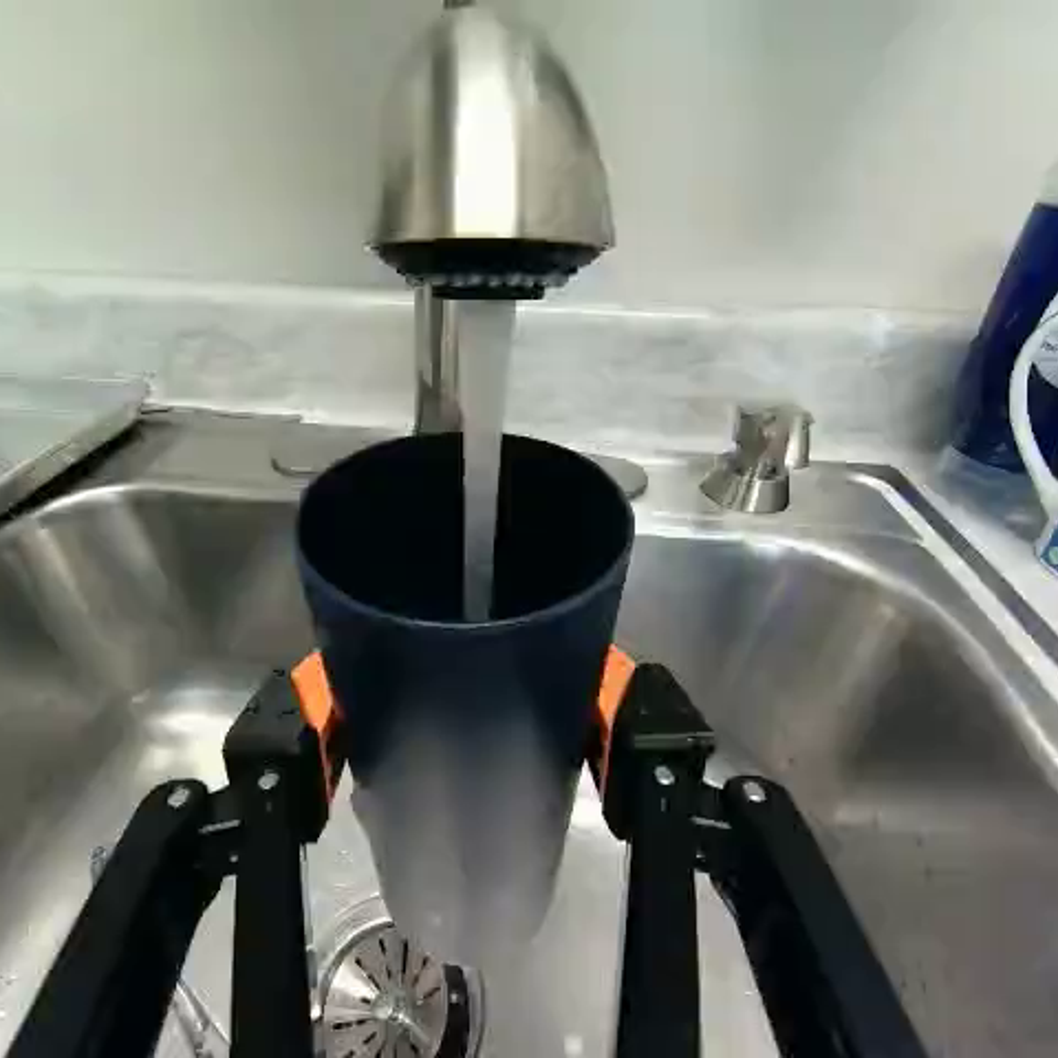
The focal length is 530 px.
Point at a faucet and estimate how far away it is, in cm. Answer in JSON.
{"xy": [746, 483], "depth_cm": 33.0}
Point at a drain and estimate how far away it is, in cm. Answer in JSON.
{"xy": [389, 1001], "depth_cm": 31.2}
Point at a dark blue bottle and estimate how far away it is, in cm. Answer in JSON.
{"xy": [997, 347], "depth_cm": 29.8}
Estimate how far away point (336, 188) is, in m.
0.37
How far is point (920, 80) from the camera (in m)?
0.29
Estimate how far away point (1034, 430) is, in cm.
29.4
